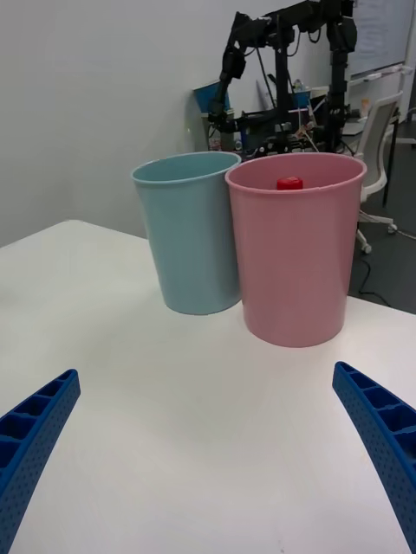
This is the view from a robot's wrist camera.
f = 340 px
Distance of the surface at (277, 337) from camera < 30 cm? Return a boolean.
false
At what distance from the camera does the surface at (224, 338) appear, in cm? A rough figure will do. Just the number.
50
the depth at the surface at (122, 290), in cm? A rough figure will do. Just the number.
64
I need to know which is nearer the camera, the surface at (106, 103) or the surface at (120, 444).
surface at (120, 444)
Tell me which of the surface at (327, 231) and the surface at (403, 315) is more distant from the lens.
surface at (403, 315)
